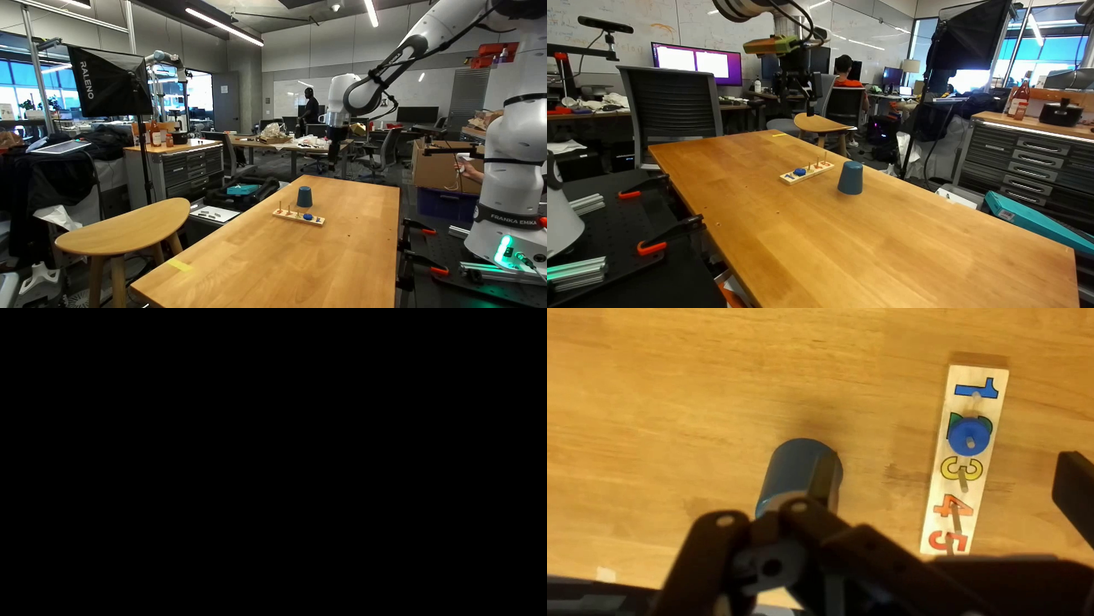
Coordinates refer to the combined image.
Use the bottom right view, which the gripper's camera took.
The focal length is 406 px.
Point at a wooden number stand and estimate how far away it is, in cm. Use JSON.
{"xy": [976, 485], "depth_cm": 41.5}
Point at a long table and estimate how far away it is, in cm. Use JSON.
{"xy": [687, 375], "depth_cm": 39.2}
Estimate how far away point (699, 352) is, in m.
0.382
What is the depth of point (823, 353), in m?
0.375
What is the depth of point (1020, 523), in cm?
43.4
